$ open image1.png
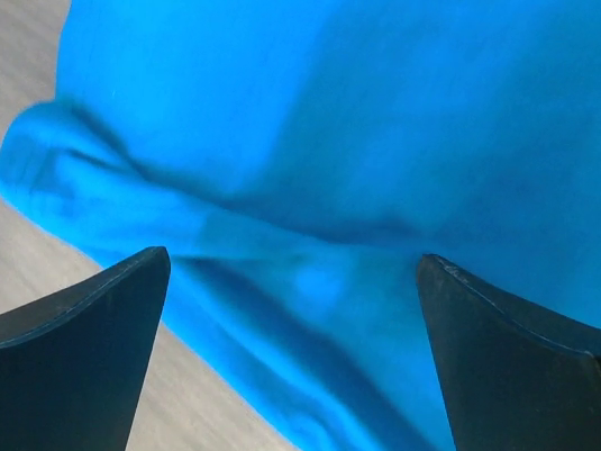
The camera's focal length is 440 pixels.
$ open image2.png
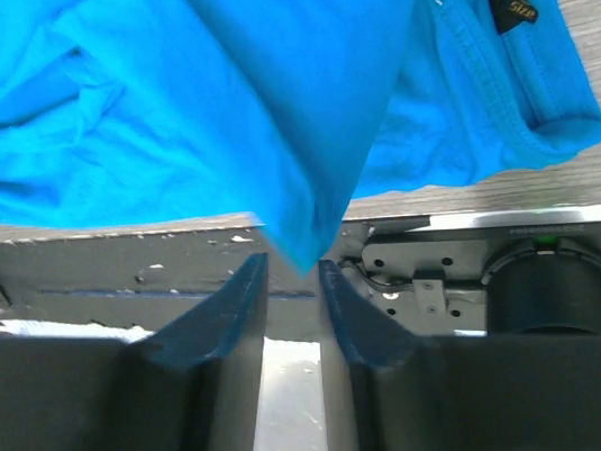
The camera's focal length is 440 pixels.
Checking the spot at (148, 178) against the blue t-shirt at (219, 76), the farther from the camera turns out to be the spot at (148, 178).
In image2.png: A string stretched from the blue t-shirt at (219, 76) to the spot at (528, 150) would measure 13.6 centimeters.
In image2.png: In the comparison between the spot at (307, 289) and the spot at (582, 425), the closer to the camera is the spot at (582, 425).
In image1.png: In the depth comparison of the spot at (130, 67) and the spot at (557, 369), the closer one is the spot at (557, 369).
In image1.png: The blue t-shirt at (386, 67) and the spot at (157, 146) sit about 10.8 centimeters from each other.
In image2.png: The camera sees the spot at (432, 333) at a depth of 29.2 centimeters.
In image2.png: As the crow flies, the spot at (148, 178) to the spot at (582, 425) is 29.9 centimeters.
